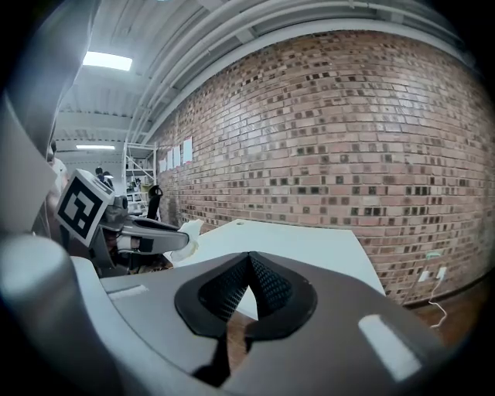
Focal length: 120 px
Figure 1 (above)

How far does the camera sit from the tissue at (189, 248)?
0.170 m
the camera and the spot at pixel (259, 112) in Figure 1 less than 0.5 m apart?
no
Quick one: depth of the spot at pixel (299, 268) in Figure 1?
0.074 m
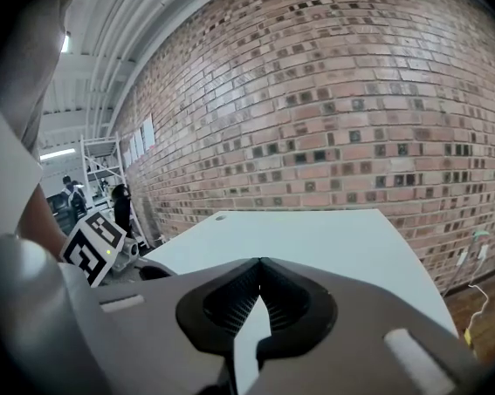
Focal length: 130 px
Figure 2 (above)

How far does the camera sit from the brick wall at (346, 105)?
0.335 m
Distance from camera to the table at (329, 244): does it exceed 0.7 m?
no
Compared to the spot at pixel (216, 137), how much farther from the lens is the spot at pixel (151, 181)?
0.529 m
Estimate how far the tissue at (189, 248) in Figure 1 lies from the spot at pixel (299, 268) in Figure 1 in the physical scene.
0.170 m
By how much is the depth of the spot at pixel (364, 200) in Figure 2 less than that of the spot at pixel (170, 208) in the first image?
1.262 m
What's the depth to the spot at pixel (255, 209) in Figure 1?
0.854 m
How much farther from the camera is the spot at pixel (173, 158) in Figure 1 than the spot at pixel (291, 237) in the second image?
1.100 m
